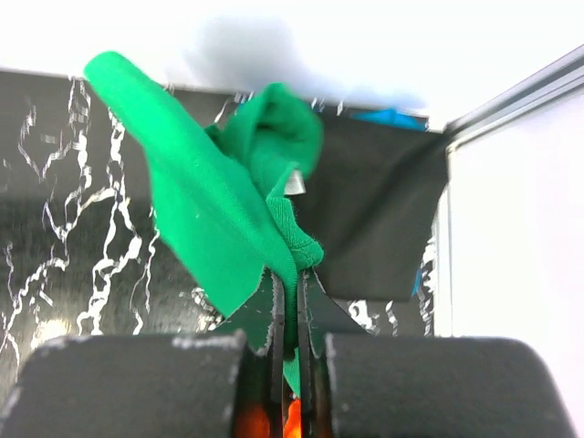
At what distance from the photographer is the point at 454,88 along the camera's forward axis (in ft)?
1.294

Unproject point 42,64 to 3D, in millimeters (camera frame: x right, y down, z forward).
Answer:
(-263, -165, 366)

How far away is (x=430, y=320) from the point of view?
0.442 metres

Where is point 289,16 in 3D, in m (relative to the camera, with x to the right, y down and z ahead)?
(-0.005, -0.165, 0.283)

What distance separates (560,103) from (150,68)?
0.419 m

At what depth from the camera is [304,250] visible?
12.8cm

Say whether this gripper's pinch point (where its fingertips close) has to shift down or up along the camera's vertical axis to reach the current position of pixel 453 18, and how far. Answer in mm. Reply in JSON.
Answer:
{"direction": "up", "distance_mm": 181}

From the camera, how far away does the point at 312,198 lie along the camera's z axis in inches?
14.41

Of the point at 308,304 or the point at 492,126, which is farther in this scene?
the point at 492,126

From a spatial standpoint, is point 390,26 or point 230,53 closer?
point 390,26

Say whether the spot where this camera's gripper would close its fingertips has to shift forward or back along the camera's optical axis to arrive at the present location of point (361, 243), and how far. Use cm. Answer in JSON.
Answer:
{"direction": "forward", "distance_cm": 20.9}

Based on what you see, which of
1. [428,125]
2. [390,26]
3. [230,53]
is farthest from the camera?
[428,125]

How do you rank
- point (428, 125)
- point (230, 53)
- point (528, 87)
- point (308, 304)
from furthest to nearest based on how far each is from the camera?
point (428, 125) > point (528, 87) > point (230, 53) > point (308, 304)

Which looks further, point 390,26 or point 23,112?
point 23,112

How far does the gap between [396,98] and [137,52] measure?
0.932 feet

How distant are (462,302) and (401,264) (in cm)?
15.4

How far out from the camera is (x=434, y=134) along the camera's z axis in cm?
39.2

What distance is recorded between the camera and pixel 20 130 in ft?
1.212

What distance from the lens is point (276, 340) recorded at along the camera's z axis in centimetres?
7.2

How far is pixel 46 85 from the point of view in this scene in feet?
1.244

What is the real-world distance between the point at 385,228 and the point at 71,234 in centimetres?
32.5

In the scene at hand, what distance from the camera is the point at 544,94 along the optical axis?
35.7cm

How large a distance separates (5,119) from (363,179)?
14.90 inches

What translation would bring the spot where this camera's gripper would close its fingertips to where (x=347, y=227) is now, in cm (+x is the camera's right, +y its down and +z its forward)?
(5.3, -1.5, 21.1)

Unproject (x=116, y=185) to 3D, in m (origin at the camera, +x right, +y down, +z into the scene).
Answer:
(-0.193, -0.040, 0.383)

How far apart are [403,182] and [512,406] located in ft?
1.182

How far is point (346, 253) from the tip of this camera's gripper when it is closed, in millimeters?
213
